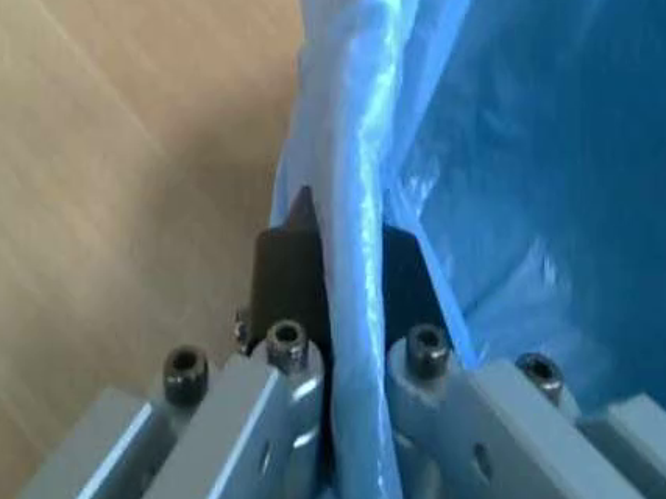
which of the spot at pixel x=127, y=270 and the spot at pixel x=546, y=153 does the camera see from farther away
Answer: spot at pixel x=127, y=270
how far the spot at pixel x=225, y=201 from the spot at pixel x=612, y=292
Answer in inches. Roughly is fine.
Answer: 8
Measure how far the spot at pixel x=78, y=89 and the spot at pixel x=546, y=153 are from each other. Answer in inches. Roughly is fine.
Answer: 11
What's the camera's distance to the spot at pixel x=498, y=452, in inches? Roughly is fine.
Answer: 3
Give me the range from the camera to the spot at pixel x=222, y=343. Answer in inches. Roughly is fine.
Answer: 12
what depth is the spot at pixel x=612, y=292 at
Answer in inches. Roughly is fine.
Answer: 10
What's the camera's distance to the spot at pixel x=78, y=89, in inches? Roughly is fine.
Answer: 12
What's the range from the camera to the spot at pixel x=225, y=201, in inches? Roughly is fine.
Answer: 12
